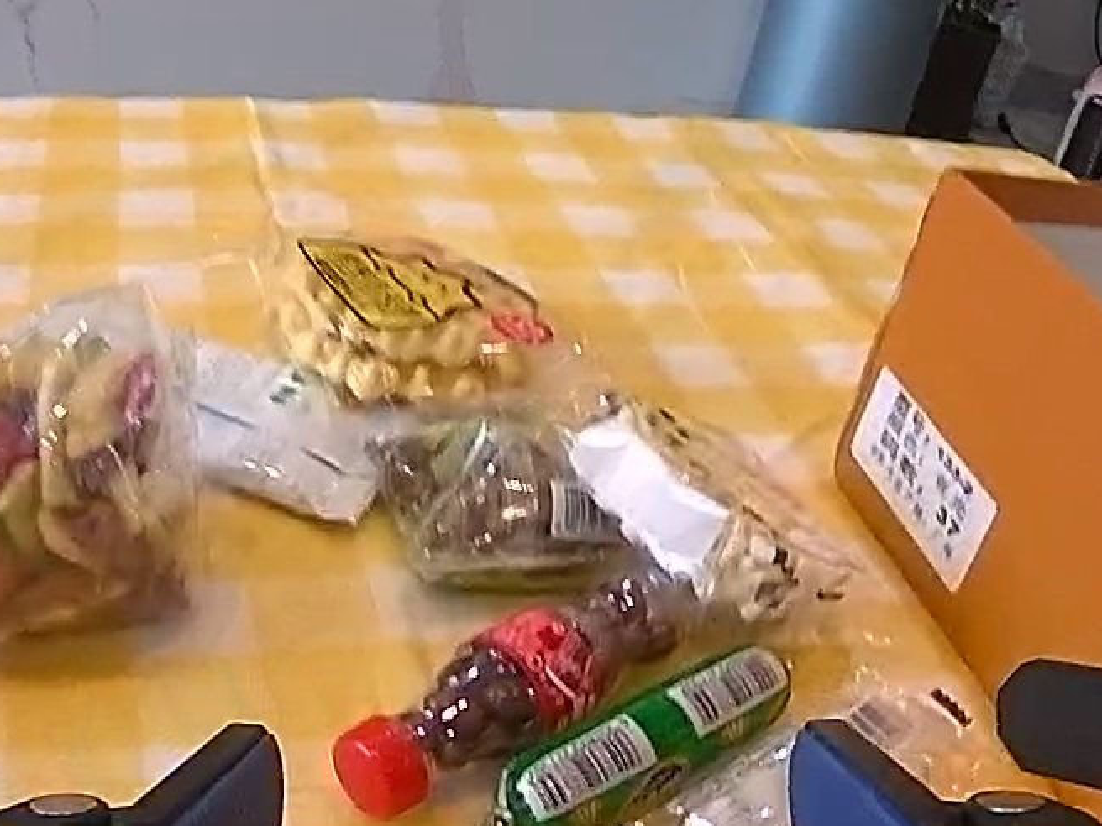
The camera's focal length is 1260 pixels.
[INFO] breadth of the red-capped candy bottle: 2.7 centimetres
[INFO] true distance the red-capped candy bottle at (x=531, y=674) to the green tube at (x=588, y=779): 2.7 centimetres
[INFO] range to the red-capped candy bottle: 27.2 centimetres
